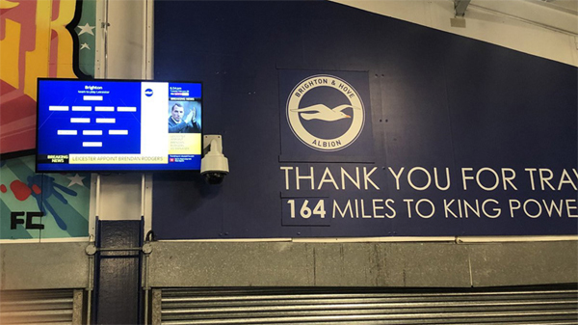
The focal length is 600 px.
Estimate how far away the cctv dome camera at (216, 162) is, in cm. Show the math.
Endpoints: (214, 134), (214, 184)
Actual span ≈ 35.5 cm
Span in pixels = 184 - 134 = 50 px
Depth = focal length · actual span / span in pixels = 600 · 35.5 / 50 = 426.0 cm
